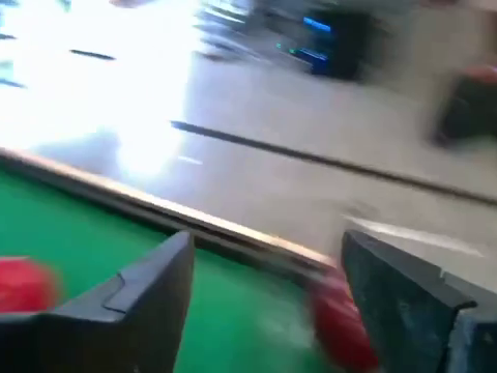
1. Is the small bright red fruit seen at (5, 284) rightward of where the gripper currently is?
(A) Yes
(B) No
B
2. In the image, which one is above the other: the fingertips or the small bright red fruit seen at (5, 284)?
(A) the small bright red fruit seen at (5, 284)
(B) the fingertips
B
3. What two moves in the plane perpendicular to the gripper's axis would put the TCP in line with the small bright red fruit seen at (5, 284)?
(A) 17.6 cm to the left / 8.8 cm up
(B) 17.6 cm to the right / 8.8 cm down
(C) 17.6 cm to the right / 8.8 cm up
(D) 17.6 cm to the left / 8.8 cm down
D
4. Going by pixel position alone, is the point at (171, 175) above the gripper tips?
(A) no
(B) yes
B
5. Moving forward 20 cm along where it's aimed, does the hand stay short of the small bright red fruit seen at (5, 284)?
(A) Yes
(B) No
B
